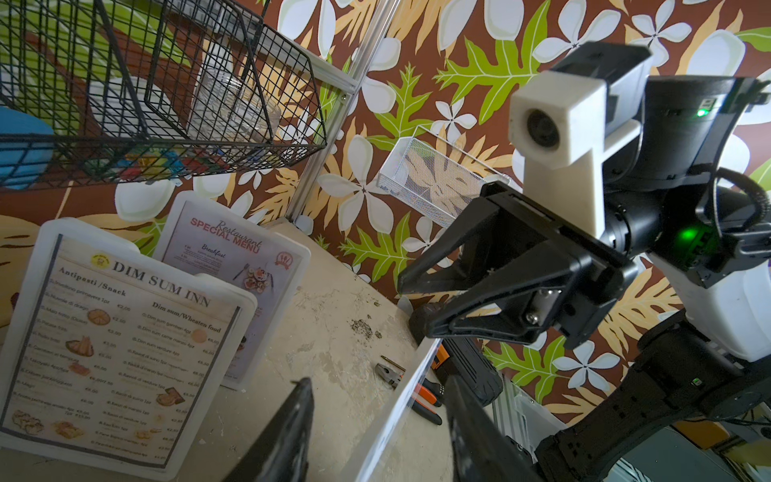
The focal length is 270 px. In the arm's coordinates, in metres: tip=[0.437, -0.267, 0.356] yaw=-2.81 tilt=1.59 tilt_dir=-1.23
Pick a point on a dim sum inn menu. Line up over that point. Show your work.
Dim sum inn menu: at (125, 333)
Where the gripper would land: below the picture
Gap right in the picture ≈ -0.157 m
Gap up in the picture ≈ 0.119 m
Picture right, in the arm's axes = (cos(yaw), sin(yaw)) = (cos(-2.81), sin(-2.81)) = (-0.946, -0.326)
Picture up, in the arm's axes = (-sin(yaw), cos(yaw)) = (0.326, -0.946)
Move = gap right × picture right + gap up × picture up = -0.157 × (-0.946, -0.326) + 0.119 × (0.326, -0.946) = (0.187, -0.061) m
Target = tip + move = (0.437, -0.267) + (0.187, -0.061) = (0.624, -0.328) m
Distance to move = √(0.187² + (-0.061)²) = 0.197 m
Lined up to begin with (within 0.02 m)? 0.197 ≥ 0.02, so no
